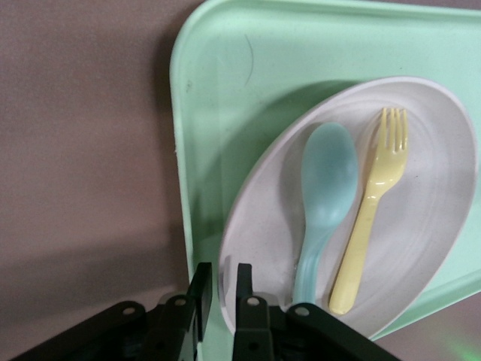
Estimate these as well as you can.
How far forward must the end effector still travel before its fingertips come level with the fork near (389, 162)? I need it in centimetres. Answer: 1.0 cm more.
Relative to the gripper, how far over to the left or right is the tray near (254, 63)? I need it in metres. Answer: I'd say 0.016 m to the right.
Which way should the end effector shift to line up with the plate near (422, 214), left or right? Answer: Easy: right.
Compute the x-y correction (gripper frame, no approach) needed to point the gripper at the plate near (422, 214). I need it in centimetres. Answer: Move 14.3 cm to the right and 3.5 cm up.
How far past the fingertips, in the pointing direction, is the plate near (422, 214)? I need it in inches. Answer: 2.1 in more.
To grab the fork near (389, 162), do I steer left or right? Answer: Right, that's it.
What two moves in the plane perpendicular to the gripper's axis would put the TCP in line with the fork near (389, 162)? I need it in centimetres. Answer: To center the fork near (389, 162) on the tool axis, the gripper moves 9.5 cm to the right and 7.4 cm up.
